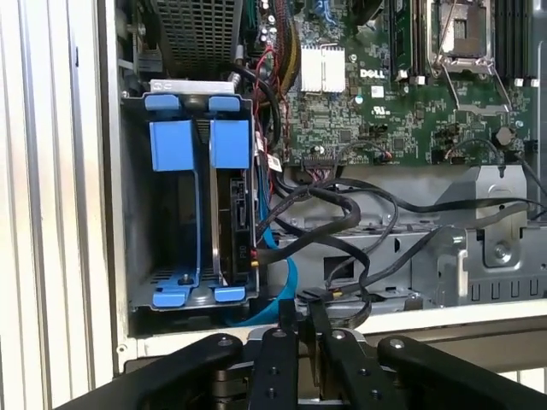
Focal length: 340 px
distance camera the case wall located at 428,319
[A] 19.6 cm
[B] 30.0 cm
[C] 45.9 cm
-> A
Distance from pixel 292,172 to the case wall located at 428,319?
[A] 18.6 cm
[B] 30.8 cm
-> A
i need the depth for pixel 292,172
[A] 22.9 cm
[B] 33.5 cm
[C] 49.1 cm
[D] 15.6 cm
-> B
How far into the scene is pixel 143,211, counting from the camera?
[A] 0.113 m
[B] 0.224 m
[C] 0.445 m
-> B
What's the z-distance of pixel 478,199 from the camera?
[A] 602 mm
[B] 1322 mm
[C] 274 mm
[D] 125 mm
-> C
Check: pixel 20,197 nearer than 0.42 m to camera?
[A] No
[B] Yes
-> B
